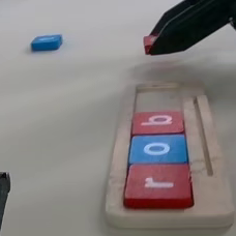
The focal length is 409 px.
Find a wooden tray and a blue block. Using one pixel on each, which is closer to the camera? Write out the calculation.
Wooden tray: pixel (216, 184), depth ≈ 20.0 cm
Blue block: pixel (47, 41), depth ≈ 43.5 cm
Compare the depths: 20.0 < 43.5
Closer: wooden tray
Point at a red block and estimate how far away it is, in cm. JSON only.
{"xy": [149, 43], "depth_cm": 34.7}
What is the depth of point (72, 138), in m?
0.27
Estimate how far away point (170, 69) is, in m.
0.35
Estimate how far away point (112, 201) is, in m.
0.20
